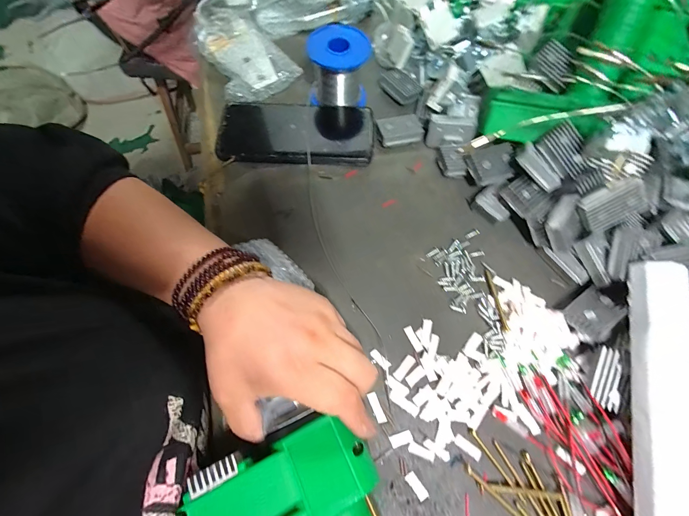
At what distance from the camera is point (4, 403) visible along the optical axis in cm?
14.5

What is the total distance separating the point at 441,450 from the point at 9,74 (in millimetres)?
1755

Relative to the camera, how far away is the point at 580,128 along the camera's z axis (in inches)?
11.44

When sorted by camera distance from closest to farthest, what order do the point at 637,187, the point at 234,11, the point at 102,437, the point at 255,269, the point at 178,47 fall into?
the point at 102,437 → the point at 255,269 → the point at 637,187 → the point at 234,11 → the point at 178,47

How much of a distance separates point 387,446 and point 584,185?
0.284 m

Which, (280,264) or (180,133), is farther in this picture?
(180,133)

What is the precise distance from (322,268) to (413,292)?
3.43 inches

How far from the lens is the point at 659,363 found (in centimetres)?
21.8

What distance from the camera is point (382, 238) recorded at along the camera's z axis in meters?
0.298

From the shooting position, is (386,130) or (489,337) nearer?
(489,337)

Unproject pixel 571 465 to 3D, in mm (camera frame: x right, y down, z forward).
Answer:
(170, 156, 229)

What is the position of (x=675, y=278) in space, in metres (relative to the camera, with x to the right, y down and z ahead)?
(0.246, 0.015, 0.226)

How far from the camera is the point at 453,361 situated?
251 millimetres

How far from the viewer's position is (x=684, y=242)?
0.822 ft

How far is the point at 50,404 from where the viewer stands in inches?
6.17

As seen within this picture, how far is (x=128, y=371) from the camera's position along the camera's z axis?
19.2 cm

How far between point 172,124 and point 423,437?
1.472m

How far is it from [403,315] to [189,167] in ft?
3.795

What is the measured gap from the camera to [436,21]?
13.23 inches

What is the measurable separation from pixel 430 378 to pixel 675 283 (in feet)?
0.635

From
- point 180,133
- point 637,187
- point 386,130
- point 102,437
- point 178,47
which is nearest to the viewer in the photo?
point 102,437

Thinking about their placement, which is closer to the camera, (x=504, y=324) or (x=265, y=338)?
(x=265, y=338)

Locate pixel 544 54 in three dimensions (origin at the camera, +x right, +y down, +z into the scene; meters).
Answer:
(0.200, -0.204, 0.304)
